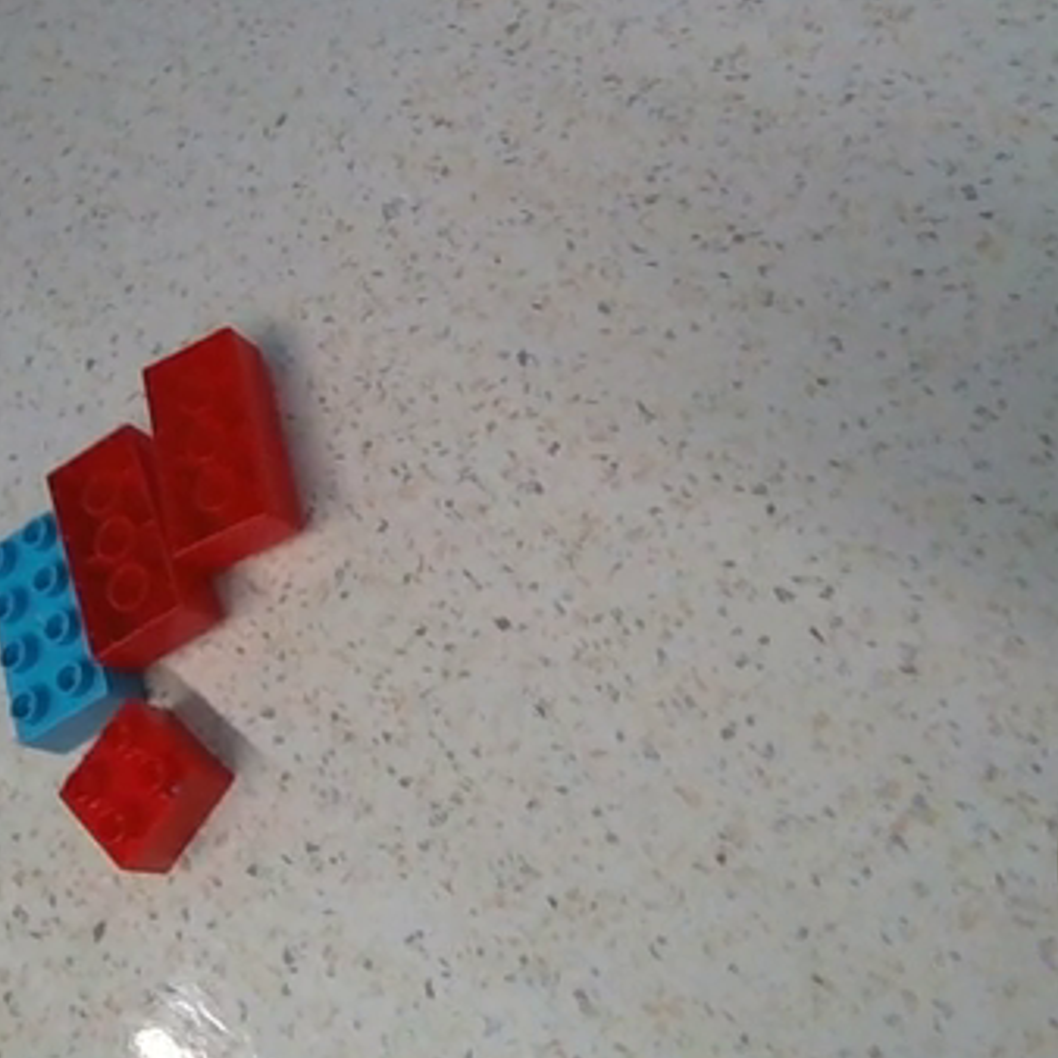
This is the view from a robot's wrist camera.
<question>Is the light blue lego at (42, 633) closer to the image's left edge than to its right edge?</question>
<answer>yes</answer>
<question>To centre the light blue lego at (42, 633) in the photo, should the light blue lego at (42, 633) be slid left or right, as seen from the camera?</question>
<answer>right</answer>
